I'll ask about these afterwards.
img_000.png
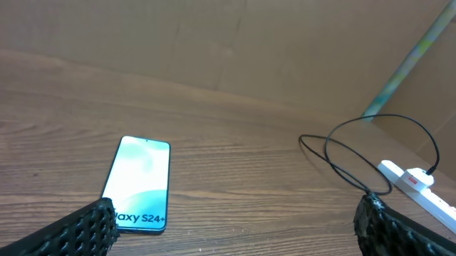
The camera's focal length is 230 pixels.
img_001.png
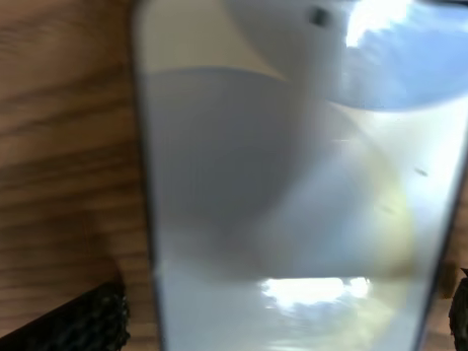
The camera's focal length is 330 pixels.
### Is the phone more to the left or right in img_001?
right

